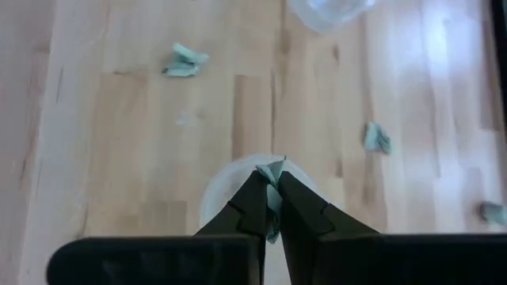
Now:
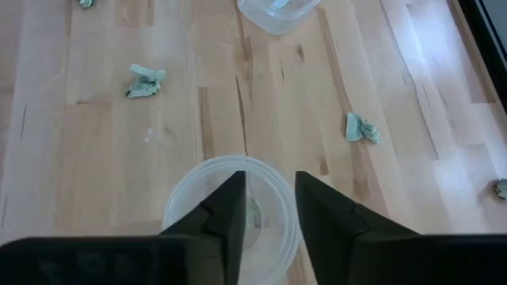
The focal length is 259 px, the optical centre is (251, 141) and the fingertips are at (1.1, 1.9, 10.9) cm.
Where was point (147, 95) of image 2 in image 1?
[184, 76]
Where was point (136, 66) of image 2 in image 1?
[179, 45]
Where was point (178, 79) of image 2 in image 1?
[216, 63]
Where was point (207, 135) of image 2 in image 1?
[238, 125]
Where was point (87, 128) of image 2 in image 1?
[122, 101]
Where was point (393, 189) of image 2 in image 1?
[396, 199]
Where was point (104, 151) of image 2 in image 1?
[138, 127]
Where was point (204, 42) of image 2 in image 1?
[247, 28]
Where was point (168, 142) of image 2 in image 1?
[200, 126]
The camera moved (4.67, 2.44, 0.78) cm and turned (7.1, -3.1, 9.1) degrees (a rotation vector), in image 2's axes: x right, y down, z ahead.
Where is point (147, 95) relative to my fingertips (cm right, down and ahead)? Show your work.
Match in image 1: (184, 76)
Lens distortion: small
With the camera's turn undone = (184, 76) rotated by (-7.1, 3.1, -9.1) degrees = (193, 120)
Disparity in x = 193 - 147 = 46 px
Pixels from centre = 193 - 251 = -58 px
Depth = (focal length * move right - pixels from centre * move ahead) / disparity = (259 * 4.67 - (-58) * 0.78) / 46 = (1209.53 - (-45.24)) / 46 = 1254.77 / 46 = 27.3 cm
Right of the camera = (x - centre x) * depth / focal length = (147 - 251) * 27.3 / 259 = -11.0 cm
Down from the camera = (y - centre y) * depth / focal length = (95 - 141) * 27.3 / 259 = -4.8 cm
Offset = (right, down, depth) - fingertips = (-11.0, -4.8, 27.3) - (1.1, 1.9, 10.9) = (-12.1, -6.7, 16.4) cm
Between the fingers? no
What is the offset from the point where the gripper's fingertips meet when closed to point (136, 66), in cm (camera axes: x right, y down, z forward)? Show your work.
Match in image 1: (179, 45)
Lens distortion: small
With the camera's turn undone = (179, 45) rotated by (-7.1, 3.1, -9.1) degrees = (185, 92)
Disparity in x = 185 - 136 = 49 px
Pixels from centre = 185 - 251 = -66 px
Depth = (focal length * move right - pixels from centre * move ahead) / disparity = (259 * 4.67 - (-66) * 0.78) / 49 = (1209.53 - (-51.48)) / 49 = 1261.01 / 49 = 25.7 cm
Right of the camera = (x - centre x) * depth / focal length = (136 - 251) * 25.7 / 259 = -11.4 cm
Down from the camera = (y - centre y) * depth / focal length = (66 - 141) * 25.7 / 259 = -7.4 cm
Offset = (right, down, depth) - fingertips = (-11.4, -7.4, 25.7) - (1.1, 1.9, 10.9) = (-12.5, -9.3, 14.8) cm
Between the fingers? no
